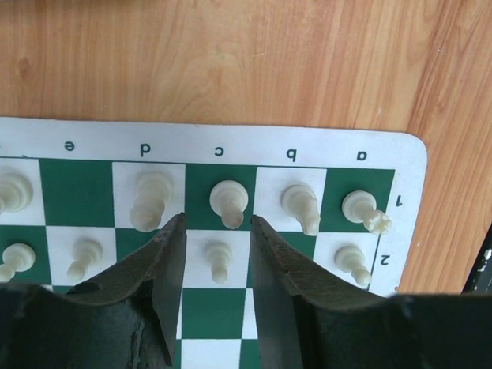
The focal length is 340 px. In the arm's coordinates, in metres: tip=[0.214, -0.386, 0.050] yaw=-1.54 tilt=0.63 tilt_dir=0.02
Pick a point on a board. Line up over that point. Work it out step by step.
Board: at (81, 160)
Going straight down, the gripper lands at: (218, 204)
Offset right in the image: about -0.069 m
Offset up in the image: about 0.020 m
Image right, in the arm's axes = (cos(yaw), sin(yaw)) = (cos(-1.54), sin(-1.54)) = (0.031, -1.000)
Image up, in the arm's axes = (-sin(yaw), cos(yaw)) = (1.000, 0.031)
Move = offset right * image right + offset up * image up = -0.069 * (0.031, -1.000) + 0.020 * (1.000, 0.031) = (0.018, 0.070) m
Goal = tip + move = (0.214, -0.386) + (0.018, 0.070) = (0.232, -0.316) m
Distance to move = sqrt(0.018^2 + 0.070^2) = 0.072 m
Lined up before the move (within 0.02 m)? 0.072 >= 0.02, so no
